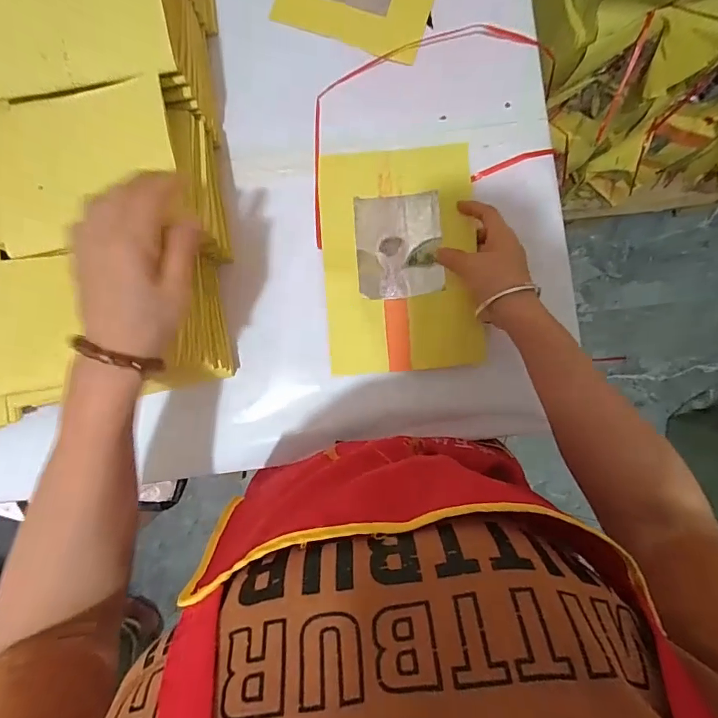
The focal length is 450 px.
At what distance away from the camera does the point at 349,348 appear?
1.503ft

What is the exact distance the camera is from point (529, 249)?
45.8cm

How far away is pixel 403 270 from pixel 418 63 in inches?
8.72

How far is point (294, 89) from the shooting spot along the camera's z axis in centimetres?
47.0

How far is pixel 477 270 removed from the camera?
40.2 cm

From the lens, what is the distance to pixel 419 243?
45.6cm

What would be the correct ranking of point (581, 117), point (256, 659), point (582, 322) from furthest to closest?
1. point (582, 322)
2. point (581, 117)
3. point (256, 659)

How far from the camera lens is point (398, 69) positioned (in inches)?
18.52

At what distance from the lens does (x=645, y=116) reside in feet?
2.789

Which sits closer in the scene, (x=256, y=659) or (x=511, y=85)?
(x=256, y=659)

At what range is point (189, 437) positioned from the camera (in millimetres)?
481

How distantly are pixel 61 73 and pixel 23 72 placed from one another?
33 millimetres

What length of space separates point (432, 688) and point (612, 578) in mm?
94

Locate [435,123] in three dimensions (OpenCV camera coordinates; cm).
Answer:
(8.2, -25.2, 47.6)

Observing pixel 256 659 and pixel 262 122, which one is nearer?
pixel 256 659

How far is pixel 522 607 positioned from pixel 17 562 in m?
0.297

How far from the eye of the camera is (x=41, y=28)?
1.321ft

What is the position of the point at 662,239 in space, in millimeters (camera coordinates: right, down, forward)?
(933, -367, 1355)

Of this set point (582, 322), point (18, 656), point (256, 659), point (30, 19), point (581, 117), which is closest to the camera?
point (256, 659)

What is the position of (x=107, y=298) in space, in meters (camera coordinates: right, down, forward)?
(-0.155, -0.037, 0.277)

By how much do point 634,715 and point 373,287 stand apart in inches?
14.89

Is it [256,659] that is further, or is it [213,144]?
[213,144]

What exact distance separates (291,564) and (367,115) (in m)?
0.452
